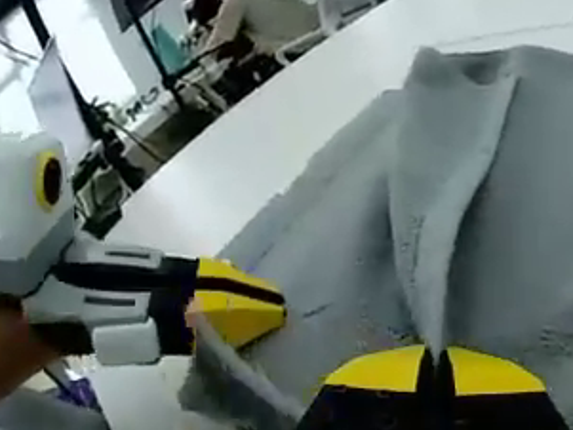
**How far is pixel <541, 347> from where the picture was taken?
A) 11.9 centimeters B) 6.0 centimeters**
A

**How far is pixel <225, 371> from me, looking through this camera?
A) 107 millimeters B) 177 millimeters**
B

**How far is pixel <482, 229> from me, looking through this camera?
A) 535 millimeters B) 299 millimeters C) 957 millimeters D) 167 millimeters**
D

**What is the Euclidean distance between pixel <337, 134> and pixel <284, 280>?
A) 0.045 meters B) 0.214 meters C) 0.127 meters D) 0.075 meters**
B

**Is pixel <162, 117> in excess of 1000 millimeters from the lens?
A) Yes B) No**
A

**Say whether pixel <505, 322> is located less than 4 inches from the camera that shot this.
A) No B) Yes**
A

